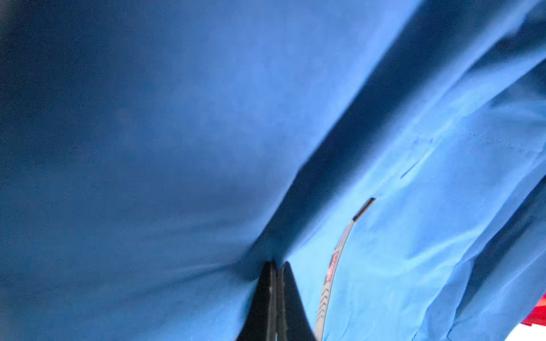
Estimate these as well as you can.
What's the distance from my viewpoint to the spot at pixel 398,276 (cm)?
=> 16.6
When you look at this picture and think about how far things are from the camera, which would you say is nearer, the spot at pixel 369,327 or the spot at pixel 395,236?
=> spot at pixel 395,236
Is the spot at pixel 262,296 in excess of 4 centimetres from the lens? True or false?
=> True.
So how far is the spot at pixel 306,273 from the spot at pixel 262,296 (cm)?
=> 4.3
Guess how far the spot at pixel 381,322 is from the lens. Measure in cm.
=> 17.7
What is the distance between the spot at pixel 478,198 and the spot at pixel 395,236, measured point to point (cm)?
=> 7.9
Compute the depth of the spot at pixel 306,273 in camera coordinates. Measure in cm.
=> 10.7
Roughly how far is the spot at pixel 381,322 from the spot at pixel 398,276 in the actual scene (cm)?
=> 4.8
